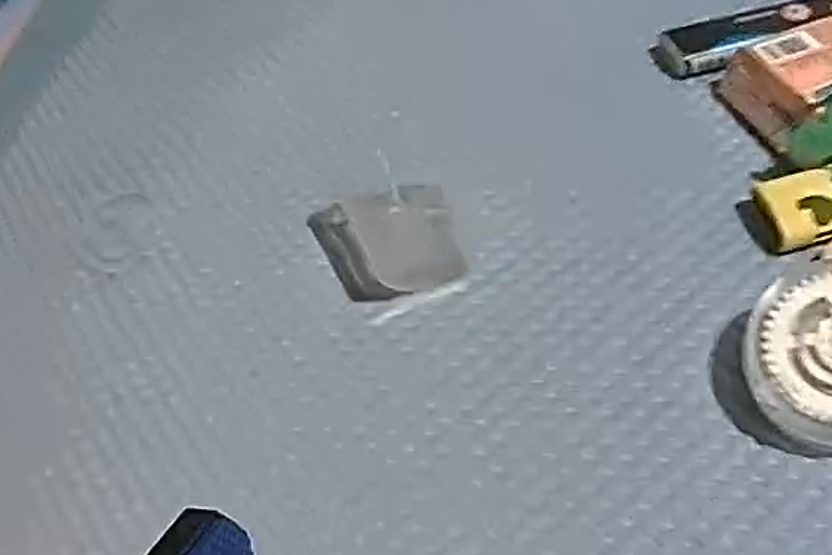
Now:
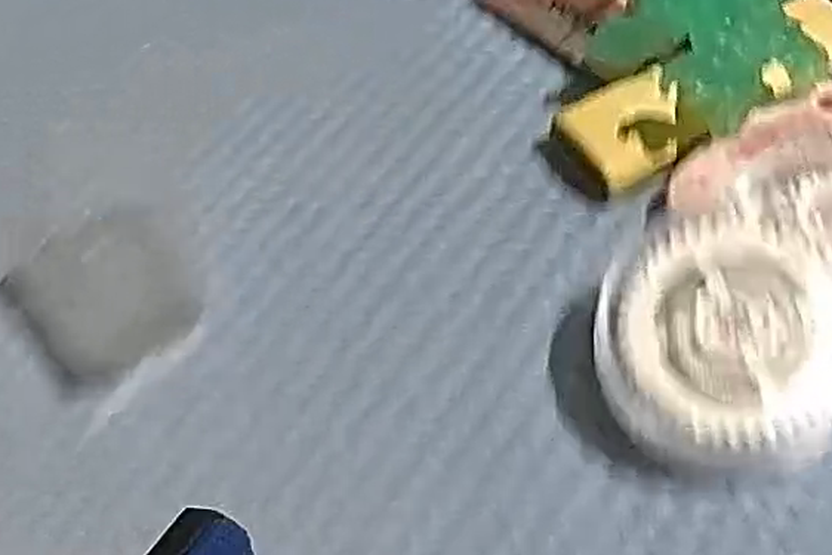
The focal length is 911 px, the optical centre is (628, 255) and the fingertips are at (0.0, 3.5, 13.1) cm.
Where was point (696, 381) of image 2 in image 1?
[810, 377]
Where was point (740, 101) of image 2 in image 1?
out of view
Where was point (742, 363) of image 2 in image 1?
out of view
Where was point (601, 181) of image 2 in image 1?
[778, 237]
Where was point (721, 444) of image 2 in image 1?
[817, 425]
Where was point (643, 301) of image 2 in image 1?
[784, 317]
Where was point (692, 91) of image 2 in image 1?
out of view
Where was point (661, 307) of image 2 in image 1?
[796, 323]
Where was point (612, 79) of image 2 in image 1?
[802, 167]
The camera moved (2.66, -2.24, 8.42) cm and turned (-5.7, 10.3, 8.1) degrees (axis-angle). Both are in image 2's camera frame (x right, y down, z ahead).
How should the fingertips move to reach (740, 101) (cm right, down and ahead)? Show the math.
Match in image 1: out of view, so can't triangulate
Estimated depth ≈ 18.8 cm
Right of the camera = (x − centre x) × depth / focal length = (740 − 628) × 18.8 / 911 = 2.3 cm
Down from the camera = (y − centre y) × depth / focal length = (101 − 255) × 18.8 / 911 = -3.2 cm
Offset = (right, down, depth) − fingertips = (2.3, -3.2, 18.8) − (0.0, 3.5, 13.1) = (2.3, -6.7, 5.7) cm
Between the fingers? no
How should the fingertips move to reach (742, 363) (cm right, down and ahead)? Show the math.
Match in image 1: out of view, so can't triangulate
Estimated depth ≈ 15.3 cm
Right of the camera = (x − centre x) × depth / focal length = (742 − 628) × 15.3 / 911 = 1.9 cm
Down from the camera = (y − centre y) × depth / focal length = (363 − 255) × 15.3 / 911 = 1.8 cm
Offset = (right, down, depth) − fingertips = (1.9, 1.8, 15.3) − (0.0, 3.5, 13.1) = (1.9, -1.7, 2.2) cm
Between the fingers? no
